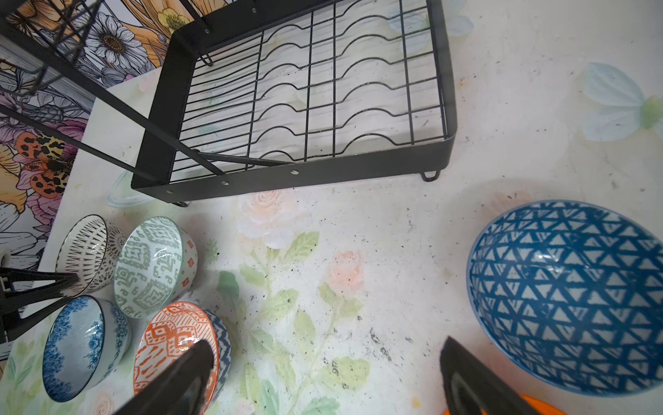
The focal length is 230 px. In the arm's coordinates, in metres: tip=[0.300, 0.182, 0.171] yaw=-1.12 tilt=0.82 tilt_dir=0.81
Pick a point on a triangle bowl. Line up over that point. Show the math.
Triangle bowl: at (570, 294)
Spot straight below the gripper: (377, 316)
Offset right in the picture ~ 0.156 m
Offset up in the picture ~ 0.020 m
Picture right, in the arm's axes = (cos(yaw), sin(yaw)) = (cos(-1.12), sin(-1.12)) = (0.436, -0.900)
Picture up, in the arm's axes = (-sin(yaw), cos(yaw)) = (0.900, 0.436)
Move = offset right * picture right + offset up * picture up = 0.156 * (0.436, -0.900) + 0.020 * (0.900, 0.436) = (0.086, -0.132) m
New position = tip + move = (0.300, 0.182) + (0.086, -0.132) = (0.386, 0.050) m
Distance to move = sqrt(0.086**2 + (-0.132)**2) = 0.158 m
Lined up before the move (within 0.02 m)? 0.158 >= 0.02, so no
